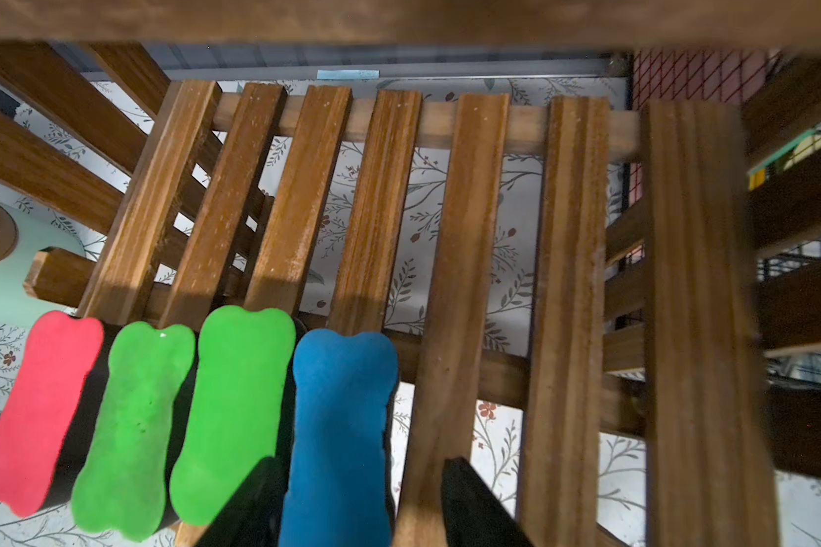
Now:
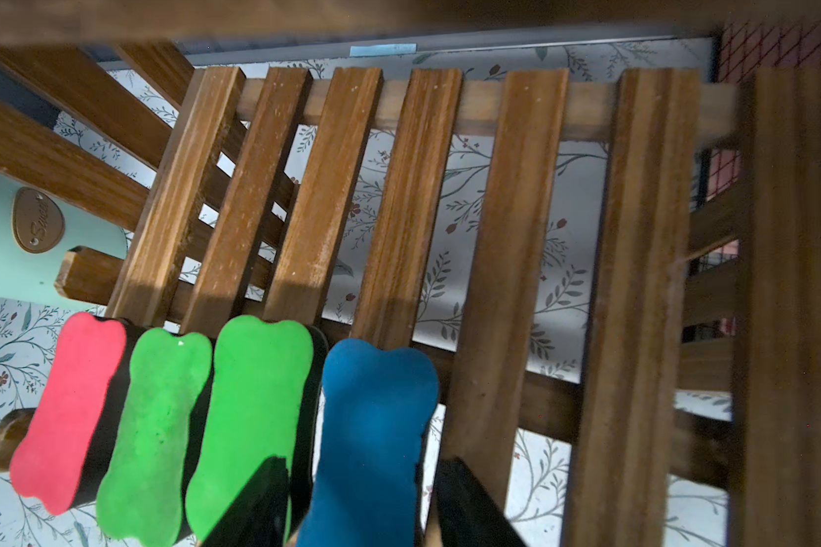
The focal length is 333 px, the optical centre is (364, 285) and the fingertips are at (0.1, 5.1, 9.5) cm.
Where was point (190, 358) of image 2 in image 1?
[173, 348]
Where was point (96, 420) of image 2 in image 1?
[70, 417]
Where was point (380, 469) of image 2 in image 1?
[351, 438]
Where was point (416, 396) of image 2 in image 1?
[380, 372]
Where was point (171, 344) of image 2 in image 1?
[153, 336]
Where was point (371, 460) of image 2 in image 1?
[342, 431]
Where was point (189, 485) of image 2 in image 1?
[174, 470]
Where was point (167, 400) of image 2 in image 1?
[148, 390]
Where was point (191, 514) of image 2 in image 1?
[175, 498]
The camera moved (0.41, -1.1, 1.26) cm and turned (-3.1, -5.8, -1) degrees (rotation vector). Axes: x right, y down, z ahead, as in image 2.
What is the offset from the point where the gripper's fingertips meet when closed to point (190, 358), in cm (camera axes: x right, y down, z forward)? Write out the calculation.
Match in image 1: (173, 348)
Lens distortion: small
Without the rotation = (173, 348) rotated by (3.1, 5.8, 1) degrees = (216, 324)
Parallax in y = 324 − 358 = -34 px
Pixels from centre = 324 − 285 = 39 px
Depth = (focal length × move down − pixels from centre × move ahead) ÷ parallax = (333 × (-1.1) − 39 × 1.26) ÷ (-34) = (-366.3 − 49.14) ÷ (-34) = -415.44 ÷ (-34) = 12.2 cm
Right of the camera ≈ -6.4 cm
Down from the camera ≈ 2.5 cm
From the fingertips = (right, down, depth) − fingertips = (-6.4, 2.5, 12.2) − (0.1, 5.1, 9.5) = (-6.5, -2.6, 2.7) cm
Between the fingers? no
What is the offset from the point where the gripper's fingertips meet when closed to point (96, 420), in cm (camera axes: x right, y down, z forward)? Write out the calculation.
Match in image 1: (70, 417)
Lens distortion: small
Without the rotation = (70, 417) rotated by (3.1, 5.8, 1) degrees = (128, 383)
Parallax in y = 383 − 420 = -37 px
Pixels from centre = 383 − 285 = 98 px
Depth = (focal length × move down − pixels from centre × move ahead) ÷ parallax = (333 × (-1.1) − 98 × 1.26) ÷ (-37) = (-366.3 − 123.48) ÷ (-37) = -489.78 ÷ (-37) = 13.2 cm
Right of the camera ≈ -10.7 cm
Down from the camera ≈ 5.1 cm
From the fingertips = (right, down, depth) − fingertips = (-10.7, 5.1, 13.2) − (0.1, 5.1, 9.5) = (-10.8, 0.0, 3.7) cm
Between the fingers? no
